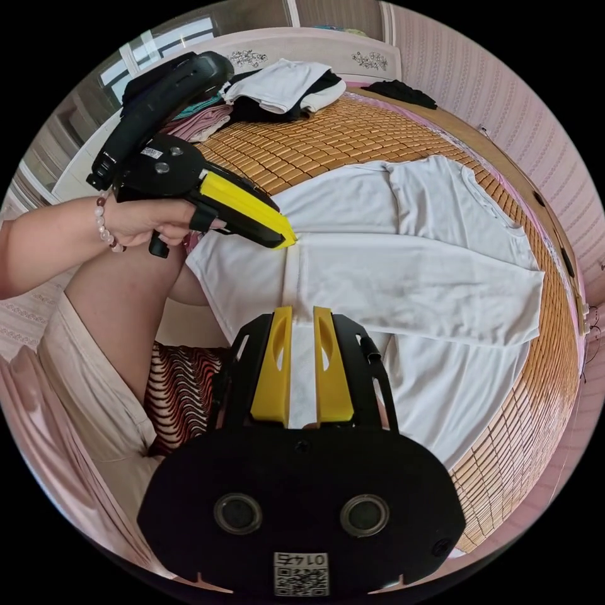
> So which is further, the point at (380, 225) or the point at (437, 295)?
That's the point at (380, 225).
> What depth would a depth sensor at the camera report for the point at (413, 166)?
Roughly 25.2 centimetres from the viewpoint.
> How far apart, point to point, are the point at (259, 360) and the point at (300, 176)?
Best guess: 31.4 centimetres.
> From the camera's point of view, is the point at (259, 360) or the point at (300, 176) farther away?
The point at (300, 176) is further.
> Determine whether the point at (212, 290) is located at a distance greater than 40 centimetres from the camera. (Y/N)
N
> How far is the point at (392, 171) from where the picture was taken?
24.3 centimetres from the camera.
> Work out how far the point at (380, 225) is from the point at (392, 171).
Estimated: 14.9 centimetres.
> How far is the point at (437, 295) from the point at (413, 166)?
Approximately 29.4 centimetres.
